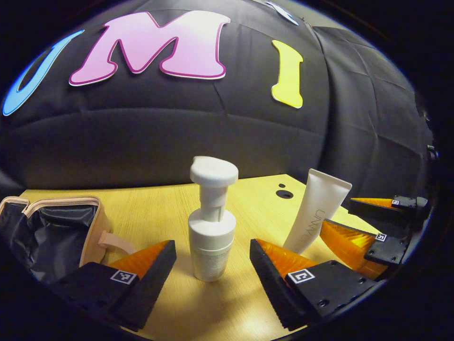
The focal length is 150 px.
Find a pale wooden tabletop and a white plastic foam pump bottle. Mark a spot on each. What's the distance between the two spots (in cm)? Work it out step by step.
Pale wooden tabletop: at (156, 208), depth ~ 34.4 cm
White plastic foam pump bottle: at (211, 222), depth ~ 12.2 cm
Offset across the image ~ 15.0 cm
Depth offset = 34.4 - 12.2 = 22.2 cm
Distance = sqrt(offset across the image**2 + depth offset**2) = sqrt(15.0**2 + 22.2**2) = 26.8 cm
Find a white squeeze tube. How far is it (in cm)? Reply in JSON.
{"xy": [317, 213], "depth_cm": 16.0}
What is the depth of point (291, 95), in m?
0.40
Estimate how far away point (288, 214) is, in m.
0.35
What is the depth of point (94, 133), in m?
0.26
